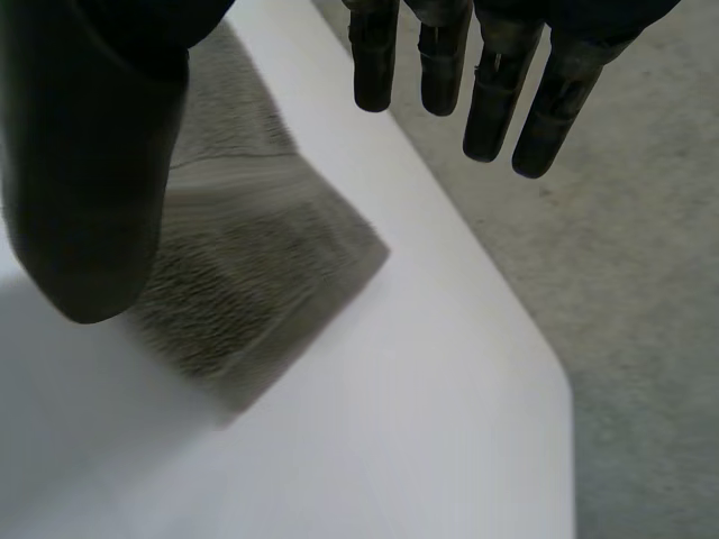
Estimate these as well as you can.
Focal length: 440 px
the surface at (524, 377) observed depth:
0.488 m
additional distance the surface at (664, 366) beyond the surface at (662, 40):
0.095 m
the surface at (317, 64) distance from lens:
0.501 m
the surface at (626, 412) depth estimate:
0.605 m
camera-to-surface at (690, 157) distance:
0.492 m
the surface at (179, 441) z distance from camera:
0.180 m
